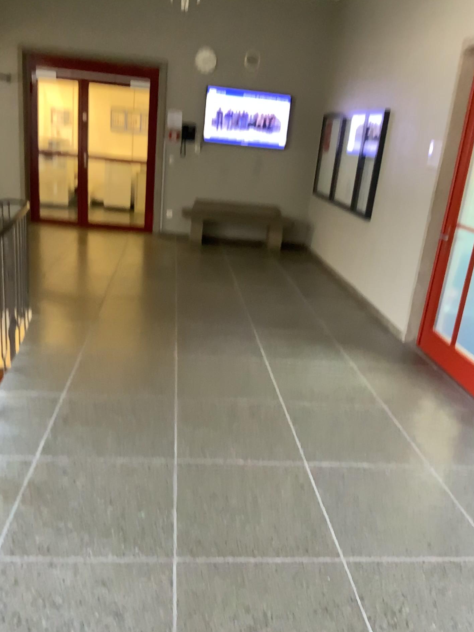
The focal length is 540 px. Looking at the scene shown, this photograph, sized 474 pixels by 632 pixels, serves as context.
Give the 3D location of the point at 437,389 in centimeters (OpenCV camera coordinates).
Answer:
(141, 51, 381)

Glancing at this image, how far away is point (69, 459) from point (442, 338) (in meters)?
3.03

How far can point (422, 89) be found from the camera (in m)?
4.62

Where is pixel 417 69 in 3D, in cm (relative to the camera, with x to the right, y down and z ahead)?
(158, -217, 472)

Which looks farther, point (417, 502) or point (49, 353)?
point (49, 353)

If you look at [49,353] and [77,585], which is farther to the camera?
[49,353]

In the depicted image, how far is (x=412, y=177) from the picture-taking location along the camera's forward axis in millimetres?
4766

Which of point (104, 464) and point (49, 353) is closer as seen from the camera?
point (104, 464)

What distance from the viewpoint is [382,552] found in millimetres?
2252

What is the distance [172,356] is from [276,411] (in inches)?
38.0

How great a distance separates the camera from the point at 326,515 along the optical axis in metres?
2.44

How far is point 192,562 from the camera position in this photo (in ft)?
6.92

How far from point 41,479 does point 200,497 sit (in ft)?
2.39

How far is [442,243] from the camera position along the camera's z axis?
4.46 m

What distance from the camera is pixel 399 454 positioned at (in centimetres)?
296

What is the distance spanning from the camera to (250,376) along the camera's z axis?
146 inches

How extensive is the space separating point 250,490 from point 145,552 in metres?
0.61

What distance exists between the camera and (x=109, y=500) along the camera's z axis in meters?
2.39

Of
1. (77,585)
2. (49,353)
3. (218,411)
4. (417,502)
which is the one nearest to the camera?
(77,585)

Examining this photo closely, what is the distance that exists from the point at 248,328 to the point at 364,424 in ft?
5.13

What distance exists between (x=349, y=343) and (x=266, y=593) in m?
2.69

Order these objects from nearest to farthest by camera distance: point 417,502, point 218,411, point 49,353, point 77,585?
point 77,585 → point 417,502 → point 218,411 → point 49,353

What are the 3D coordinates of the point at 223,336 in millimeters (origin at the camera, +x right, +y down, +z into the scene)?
(-110, 162, 4327)
